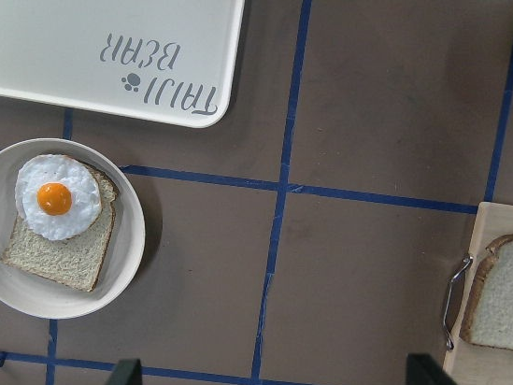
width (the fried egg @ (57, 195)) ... 0.09m
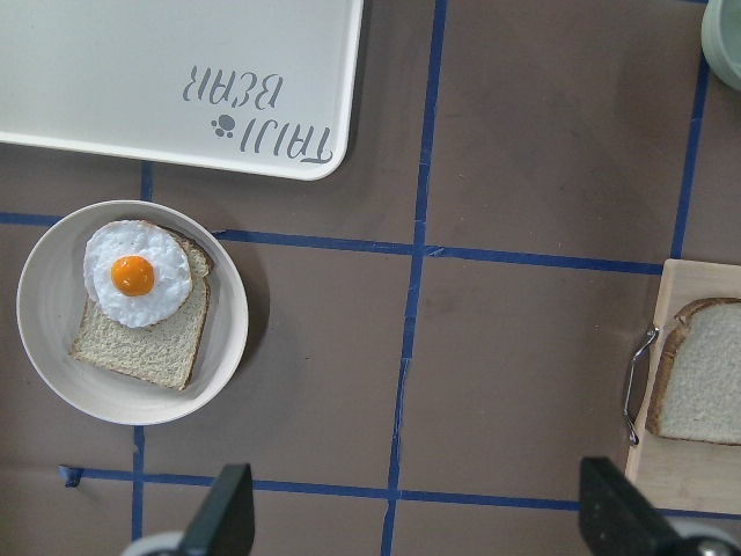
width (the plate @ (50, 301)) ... 0.20m
